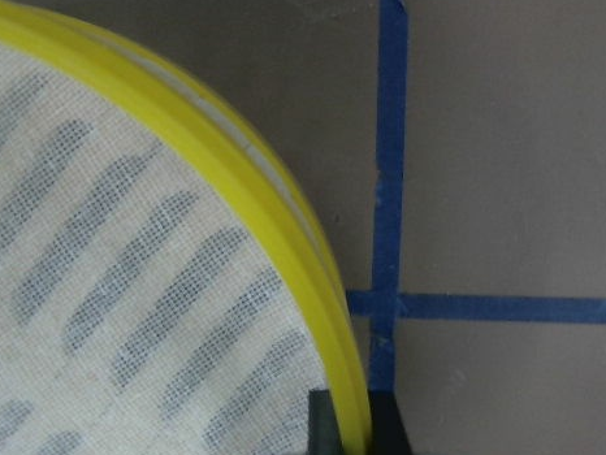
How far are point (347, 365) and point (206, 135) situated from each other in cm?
6.1

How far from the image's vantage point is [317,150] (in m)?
0.216

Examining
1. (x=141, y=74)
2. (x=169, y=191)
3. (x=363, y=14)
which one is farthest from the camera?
(x=363, y=14)

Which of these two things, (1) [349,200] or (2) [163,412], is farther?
(1) [349,200]

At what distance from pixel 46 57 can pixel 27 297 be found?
0.265ft

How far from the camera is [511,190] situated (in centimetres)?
21.5

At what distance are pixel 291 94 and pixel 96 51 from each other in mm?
94

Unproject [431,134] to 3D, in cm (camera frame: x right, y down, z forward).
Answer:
(4.5, -3.3, 21.2)

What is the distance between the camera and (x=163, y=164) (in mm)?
164

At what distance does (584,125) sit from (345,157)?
0.274ft

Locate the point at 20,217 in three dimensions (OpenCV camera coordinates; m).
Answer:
(-0.081, -0.003, 0.173)

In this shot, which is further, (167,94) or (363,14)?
(363,14)

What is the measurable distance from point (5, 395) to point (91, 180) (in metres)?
0.074

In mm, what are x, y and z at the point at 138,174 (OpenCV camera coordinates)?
(-45, -15, 167)

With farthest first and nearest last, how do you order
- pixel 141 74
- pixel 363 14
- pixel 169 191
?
pixel 363 14
pixel 169 191
pixel 141 74

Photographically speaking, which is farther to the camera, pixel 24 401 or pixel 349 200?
pixel 349 200

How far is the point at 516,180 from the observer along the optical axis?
0.702 ft

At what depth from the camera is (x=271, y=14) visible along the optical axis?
8.12 inches

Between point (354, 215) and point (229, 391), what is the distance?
79mm

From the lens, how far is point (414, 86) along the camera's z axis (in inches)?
8.22

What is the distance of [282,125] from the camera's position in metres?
0.215

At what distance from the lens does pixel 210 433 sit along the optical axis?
0.179 m

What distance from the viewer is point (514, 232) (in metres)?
0.218
